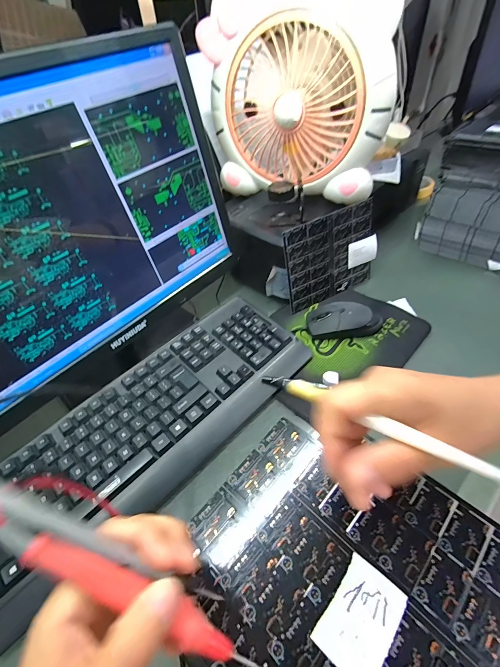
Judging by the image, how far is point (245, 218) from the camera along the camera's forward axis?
0.52 m

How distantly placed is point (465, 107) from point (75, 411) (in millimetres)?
1205

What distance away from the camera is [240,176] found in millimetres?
519

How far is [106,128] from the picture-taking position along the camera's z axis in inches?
12.80

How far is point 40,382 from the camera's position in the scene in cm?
36.3

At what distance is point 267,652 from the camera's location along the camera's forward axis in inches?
7.49

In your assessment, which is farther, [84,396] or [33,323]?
[84,396]

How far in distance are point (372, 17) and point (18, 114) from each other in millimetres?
389

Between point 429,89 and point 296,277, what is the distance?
1.56m

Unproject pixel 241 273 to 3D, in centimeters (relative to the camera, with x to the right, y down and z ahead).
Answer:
(-1.6, -11.4, 59.3)

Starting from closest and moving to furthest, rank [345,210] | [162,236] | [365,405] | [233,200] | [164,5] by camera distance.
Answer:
[365,405] < [162,236] < [345,210] < [233,200] < [164,5]

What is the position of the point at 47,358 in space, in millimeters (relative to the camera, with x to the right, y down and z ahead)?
(-237, 29, 363)

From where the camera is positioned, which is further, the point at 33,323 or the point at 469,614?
the point at 33,323

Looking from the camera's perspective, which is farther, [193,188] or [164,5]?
[164,5]

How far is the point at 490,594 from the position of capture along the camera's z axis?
19.7cm

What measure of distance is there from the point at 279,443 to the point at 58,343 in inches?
10.99

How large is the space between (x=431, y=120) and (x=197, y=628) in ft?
5.99

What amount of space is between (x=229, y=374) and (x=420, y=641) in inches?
11.44

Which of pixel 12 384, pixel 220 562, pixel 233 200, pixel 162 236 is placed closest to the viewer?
pixel 220 562

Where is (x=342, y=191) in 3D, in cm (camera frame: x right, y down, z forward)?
(13.9, -21.6, 47.1)

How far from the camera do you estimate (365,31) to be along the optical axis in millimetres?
361

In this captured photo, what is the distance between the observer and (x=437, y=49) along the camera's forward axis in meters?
1.30

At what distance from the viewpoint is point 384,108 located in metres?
0.40
